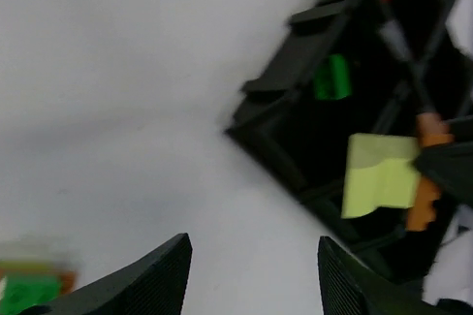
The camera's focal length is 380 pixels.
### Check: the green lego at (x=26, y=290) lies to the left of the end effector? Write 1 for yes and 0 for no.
1

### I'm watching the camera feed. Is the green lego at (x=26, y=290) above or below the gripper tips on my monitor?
below

